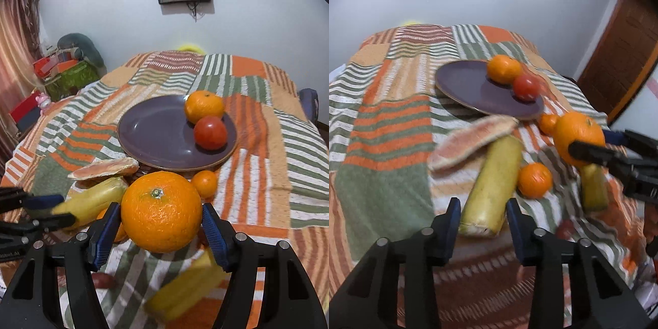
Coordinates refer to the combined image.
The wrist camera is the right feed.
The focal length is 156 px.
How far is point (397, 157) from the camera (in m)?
0.149
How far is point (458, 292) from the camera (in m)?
0.084
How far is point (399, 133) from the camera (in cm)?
16.3
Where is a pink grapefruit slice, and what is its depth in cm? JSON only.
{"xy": [474, 140], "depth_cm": 15.6}
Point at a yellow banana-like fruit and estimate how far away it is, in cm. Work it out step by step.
Location: (493, 186)
Opposite edges: (475, 181), (513, 194)
Apparent size = sqrt((513 - 475)^2 + (194 - 181)^2) = 40 px
Actual size ≈ 3.4 cm
Distance = focal length * actual size / apparent size = 156 * 3.4 / 40 = 13.3 cm
